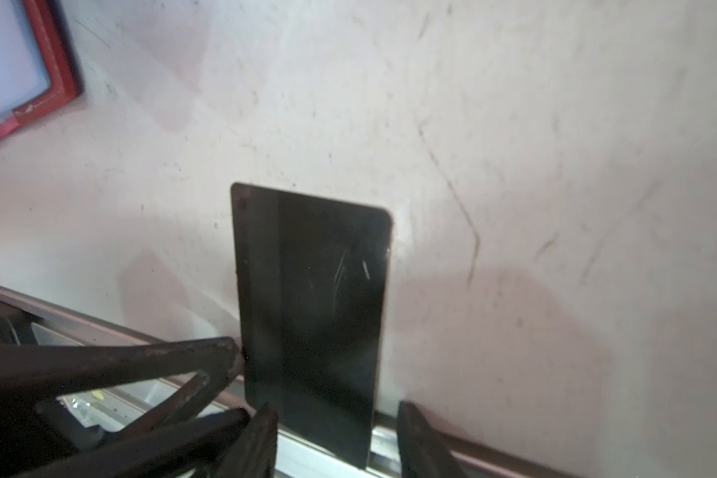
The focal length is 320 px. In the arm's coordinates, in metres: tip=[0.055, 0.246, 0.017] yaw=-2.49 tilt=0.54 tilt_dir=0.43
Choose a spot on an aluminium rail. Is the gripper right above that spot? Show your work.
Aluminium rail: pixel (488, 453)
Spot straight below the gripper: (347, 395)
Offset right in the picture ≈ 0.041 m
Offset up in the picture ≈ 0.001 m
Picture right, in the arm's axes = (cos(yaw), sin(yaw)) = (cos(-2.49), sin(-2.49)) = (-0.795, -0.606)
Picture up, in the arm's axes = (-sin(yaw), cos(yaw)) = (0.606, -0.795)
Move = offset right · picture right + offset up · picture up = 0.041 · (-0.795, -0.606) + 0.001 · (0.606, -0.795) = (-0.032, -0.026) m
Target = tip + move = (0.055, 0.246) + (-0.032, -0.026) = (0.023, 0.220) m
Length of the move = √((-0.032)² + (-0.026)²) = 0.041 m
Lined up (within 0.02 m)? 0.041 ≥ 0.02, so no
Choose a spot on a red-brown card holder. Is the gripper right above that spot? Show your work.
Red-brown card holder: pixel (60, 52)
Spot straight below the gripper: (347, 395)
Offset right in the picture ≈ -0.118 m
Offset up in the picture ≈ 0.100 m
Picture right, in the arm's axes = (cos(yaw), sin(yaw)) = (cos(-2.49), sin(-2.49)) = (-0.795, -0.606)
Picture up, in the arm's axes = (-sin(yaw), cos(yaw)) = (0.606, -0.795)
Move = offset right · picture right + offset up · picture up = -0.118 · (-0.795, -0.606) + 0.100 · (0.606, -0.795) = (0.154, -0.008) m
Target = tip + move = (0.055, 0.246) + (0.154, -0.008) = (0.209, 0.238) m
Length of the move = √(0.154² + (-0.008)²) = 0.154 m
Lined up (within 0.02 m)? 0.154 ≥ 0.02, so no
